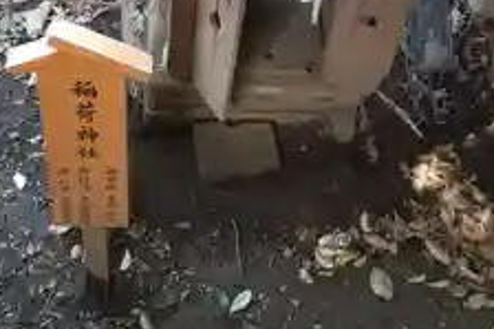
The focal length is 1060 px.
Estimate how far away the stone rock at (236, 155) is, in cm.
250.4
